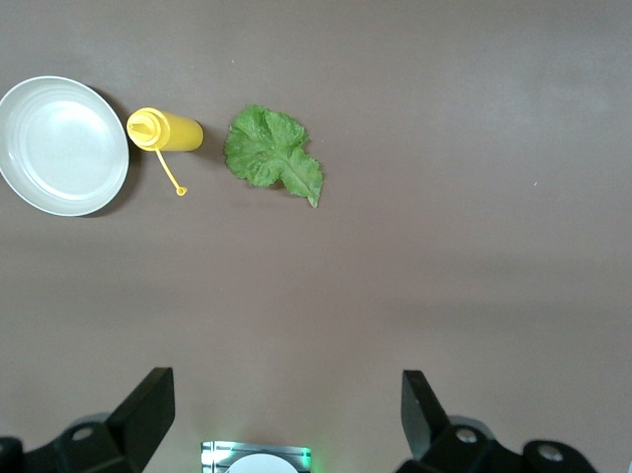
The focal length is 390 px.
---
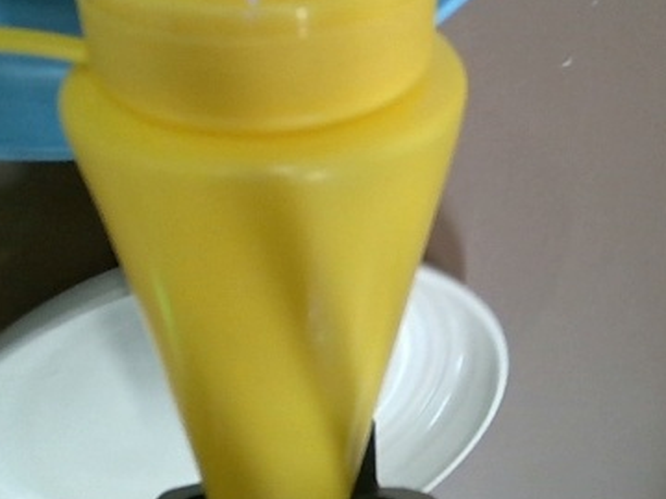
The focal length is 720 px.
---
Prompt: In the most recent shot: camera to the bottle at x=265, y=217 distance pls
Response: About 9.0 centimeters

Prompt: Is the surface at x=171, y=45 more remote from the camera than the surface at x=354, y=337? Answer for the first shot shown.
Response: Nope

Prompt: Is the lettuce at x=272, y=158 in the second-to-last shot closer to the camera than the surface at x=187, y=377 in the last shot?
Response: Nope

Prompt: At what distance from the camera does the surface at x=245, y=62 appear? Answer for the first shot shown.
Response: About 55.3 centimeters

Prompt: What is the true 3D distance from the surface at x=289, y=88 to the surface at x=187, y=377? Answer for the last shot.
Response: About 4.3 centimeters

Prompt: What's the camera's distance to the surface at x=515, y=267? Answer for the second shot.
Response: About 27.8 centimeters

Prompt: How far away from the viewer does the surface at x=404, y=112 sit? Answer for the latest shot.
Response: About 9.8 centimeters

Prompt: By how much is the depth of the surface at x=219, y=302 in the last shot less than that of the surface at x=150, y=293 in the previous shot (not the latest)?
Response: 54.2 centimeters

